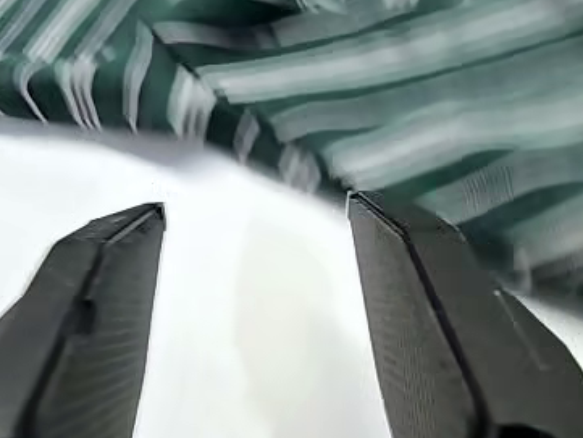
Relative to the camera, point [102, 46] sits at a depth of 7.3 in.
Seen from the camera, point [117, 115] lies at a depth of 6.9 in.
The distance from the camera to point [322, 73] is 6.9 in.
A string stretched from point [488, 44] to point [117, 115] would measure 5.2 in.
